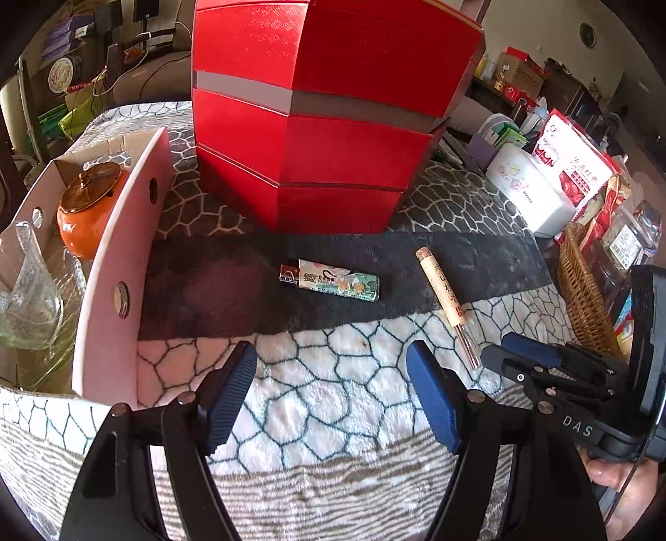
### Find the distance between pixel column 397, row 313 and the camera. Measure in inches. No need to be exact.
8 inches

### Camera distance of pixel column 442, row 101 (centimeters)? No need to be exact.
13 centimeters

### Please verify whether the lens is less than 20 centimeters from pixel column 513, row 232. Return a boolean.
false

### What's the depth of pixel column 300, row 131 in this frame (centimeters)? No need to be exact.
14 centimeters

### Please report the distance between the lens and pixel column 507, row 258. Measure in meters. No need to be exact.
0.29 meters

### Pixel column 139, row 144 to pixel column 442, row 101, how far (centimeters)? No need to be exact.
29 centimeters

